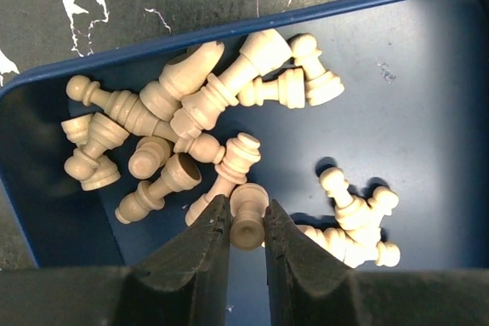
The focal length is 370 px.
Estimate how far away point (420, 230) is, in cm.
18.1
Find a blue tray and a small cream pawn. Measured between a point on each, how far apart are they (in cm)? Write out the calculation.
Blue tray: pixel (465, 54), depth: about 15.4 cm
Small cream pawn: pixel (180, 179), depth: about 15.7 cm
Gap across the image: about 13.2 cm
Depth gap = 15.7 - 15.4 = 0.3 cm
Straight-line distance = sqrt(gap across the image^2 + depth gap^2) = sqrt(13.2^2 + 0.3^2) = 13.2 cm
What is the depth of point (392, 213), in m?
0.178
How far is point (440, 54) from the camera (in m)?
0.154
